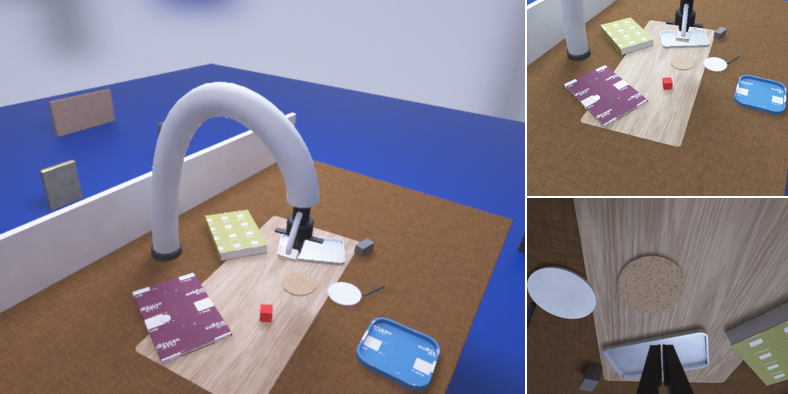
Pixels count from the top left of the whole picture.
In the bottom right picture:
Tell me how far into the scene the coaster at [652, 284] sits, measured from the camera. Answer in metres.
0.193m
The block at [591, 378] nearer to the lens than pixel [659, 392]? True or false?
True
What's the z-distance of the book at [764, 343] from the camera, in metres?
0.242m
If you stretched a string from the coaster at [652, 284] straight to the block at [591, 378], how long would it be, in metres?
0.242m
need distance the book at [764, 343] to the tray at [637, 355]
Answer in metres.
0.229m
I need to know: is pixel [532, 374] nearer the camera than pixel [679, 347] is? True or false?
False
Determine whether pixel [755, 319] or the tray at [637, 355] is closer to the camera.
Pixel [755, 319]
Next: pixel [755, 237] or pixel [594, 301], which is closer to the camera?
Pixel [755, 237]
